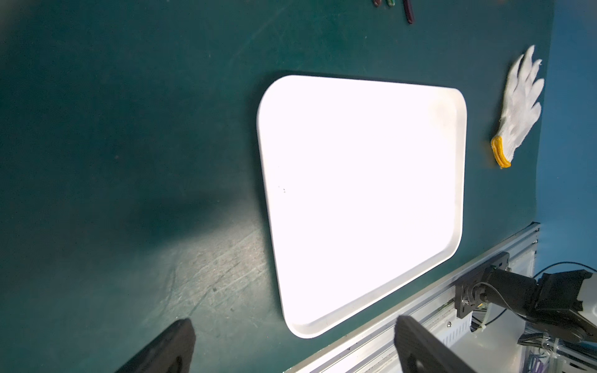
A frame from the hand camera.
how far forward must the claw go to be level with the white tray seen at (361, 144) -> The white tray seen at (361, 144) is 15.7 cm ahead.
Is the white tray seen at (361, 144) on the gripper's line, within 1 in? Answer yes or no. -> no
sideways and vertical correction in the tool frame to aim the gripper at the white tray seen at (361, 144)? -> To line the gripper up with the white tray seen at (361, 144) in its own frame, it should move 7.0 cm right and 3.7 cm up.
